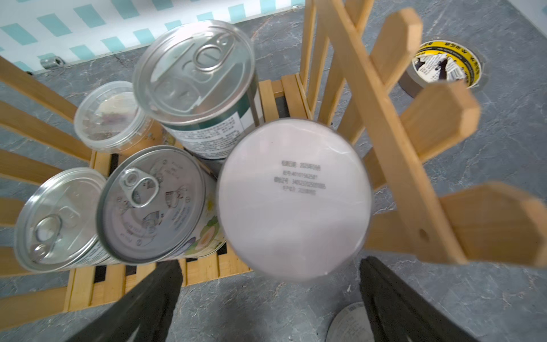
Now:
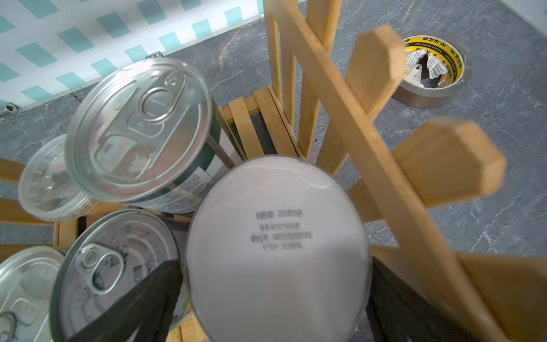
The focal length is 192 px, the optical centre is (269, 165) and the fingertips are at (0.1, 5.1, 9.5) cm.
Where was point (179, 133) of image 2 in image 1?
[225, 82]
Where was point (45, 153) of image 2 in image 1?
[96, 95]
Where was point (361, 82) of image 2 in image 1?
[383, 57]
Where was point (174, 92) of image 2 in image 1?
[224, 50]
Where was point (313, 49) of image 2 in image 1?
[347, 30]
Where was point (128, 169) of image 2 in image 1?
[180, 103]
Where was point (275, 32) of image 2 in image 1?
[312, 19]
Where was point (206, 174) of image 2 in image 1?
[240, 123]
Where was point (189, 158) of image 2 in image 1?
[232, 101]
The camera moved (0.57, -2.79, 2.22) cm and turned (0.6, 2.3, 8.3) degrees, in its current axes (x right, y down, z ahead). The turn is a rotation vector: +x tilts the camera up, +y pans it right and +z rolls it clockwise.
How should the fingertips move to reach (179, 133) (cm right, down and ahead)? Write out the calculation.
In image 1: (225, 82)
Lens distortion: small, but non-square pixels can throw off triangulation
Depth ≈ 9.8 cm
Right of the camera = (x − centre x) × depth / focal length = (179 − 269) × 9.8 / 192 = -4.6 cm
Down from the camera = (y − centre y) × depth / focal length = (133 − 165) × 9.8 / 192 = -1.6 cm
From the fingertips = (right, down, depth) − fingertips = (-4.6, -1.6, 9.8) − (0.1, 5.1, 9.5) = (-4.7, -6.7, 0.3) cm
Is that point where the fingertips would close? no
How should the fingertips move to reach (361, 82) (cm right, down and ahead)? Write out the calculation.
In image 1: (383, 57)
Lens distortion: small, but non-square pixels can throw off triangulation
Depth ≈ 8.0 cm
Right of the camera ≈ 3.9 cm
Down from the camera ≈ -3.3 cm
From the fingertips = (right, down, depth) − fingertips = (3.9, -3.3, 8.0) − (0.1, 5.1, 9.5) = (3.8, -8.4, -1.5) cm
Is that point where the fingertips would close? no
